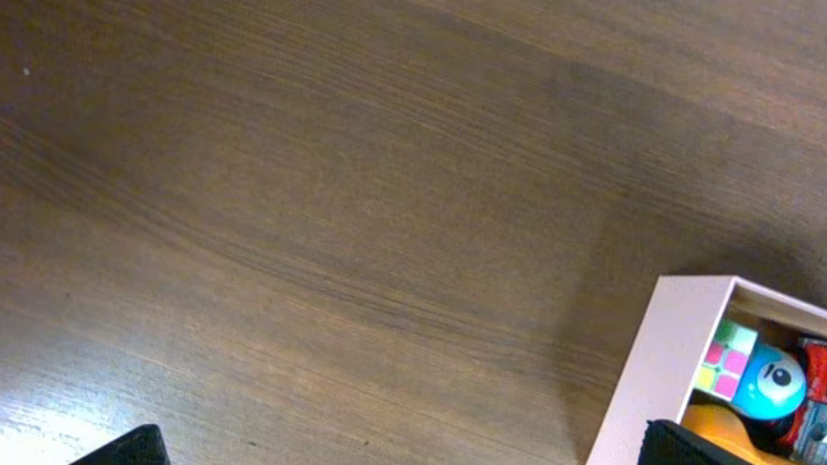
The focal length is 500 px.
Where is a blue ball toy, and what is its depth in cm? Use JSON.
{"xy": [768, 397], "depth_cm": 36.9}
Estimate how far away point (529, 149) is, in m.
0.432
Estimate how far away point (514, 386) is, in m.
0.428
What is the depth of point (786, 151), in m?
0.429
